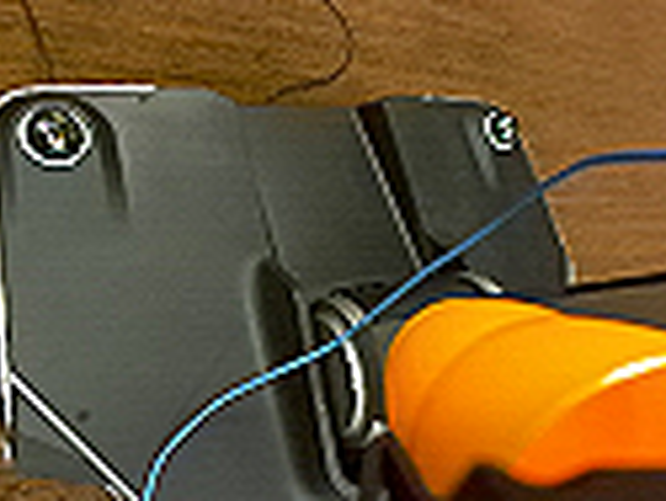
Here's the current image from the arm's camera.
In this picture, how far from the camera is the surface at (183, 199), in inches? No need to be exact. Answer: It's roughly 18 in from the lens.
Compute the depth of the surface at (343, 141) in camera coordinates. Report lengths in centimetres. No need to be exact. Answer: 60 cm or so.
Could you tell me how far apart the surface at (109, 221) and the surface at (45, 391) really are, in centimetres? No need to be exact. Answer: 15 cm or so.
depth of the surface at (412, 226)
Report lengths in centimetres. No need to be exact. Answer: About 57 cm.
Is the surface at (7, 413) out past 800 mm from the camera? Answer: no
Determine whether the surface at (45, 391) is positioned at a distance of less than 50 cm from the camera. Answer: yes
